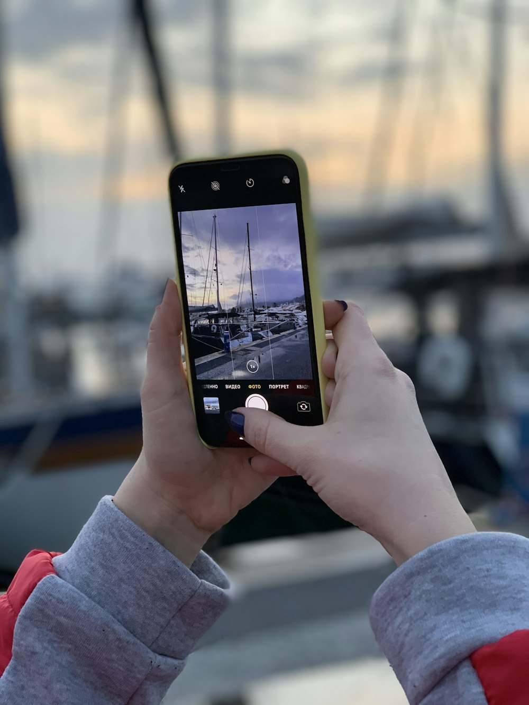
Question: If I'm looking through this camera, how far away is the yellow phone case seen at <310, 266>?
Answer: Roughly 571 millimetres

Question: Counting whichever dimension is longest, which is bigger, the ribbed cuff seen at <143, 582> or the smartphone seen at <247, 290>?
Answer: The smartphone

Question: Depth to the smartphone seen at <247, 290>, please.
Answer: Roughly 587 millimetres

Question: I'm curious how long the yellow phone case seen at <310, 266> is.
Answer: Roughly 137 millimetres

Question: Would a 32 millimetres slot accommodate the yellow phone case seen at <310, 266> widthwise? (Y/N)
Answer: N

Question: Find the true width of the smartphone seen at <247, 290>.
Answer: Roughly 70 millimetres

